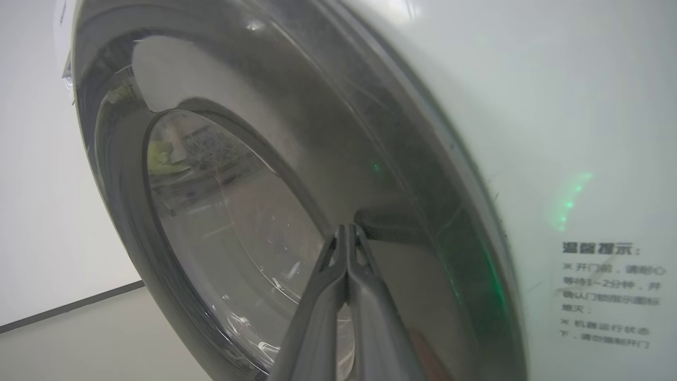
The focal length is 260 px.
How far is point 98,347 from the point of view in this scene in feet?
2.94

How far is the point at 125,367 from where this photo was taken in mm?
803

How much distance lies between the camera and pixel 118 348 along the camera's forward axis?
87.5 centimetres

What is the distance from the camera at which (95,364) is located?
0.83m
